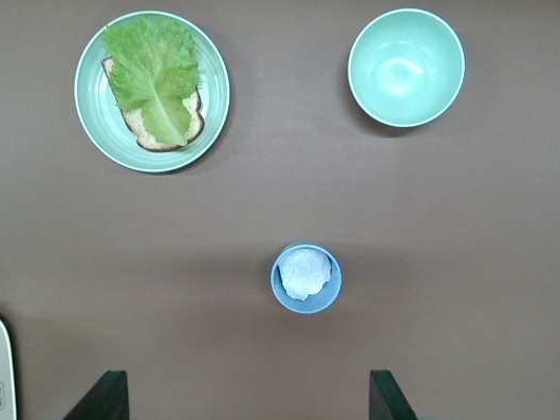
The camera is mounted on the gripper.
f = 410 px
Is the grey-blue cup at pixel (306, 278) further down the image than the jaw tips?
No.
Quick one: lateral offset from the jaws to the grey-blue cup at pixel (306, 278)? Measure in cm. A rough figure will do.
5 cm to the right.
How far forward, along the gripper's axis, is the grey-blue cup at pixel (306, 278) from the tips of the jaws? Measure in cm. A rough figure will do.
About 34 cm.
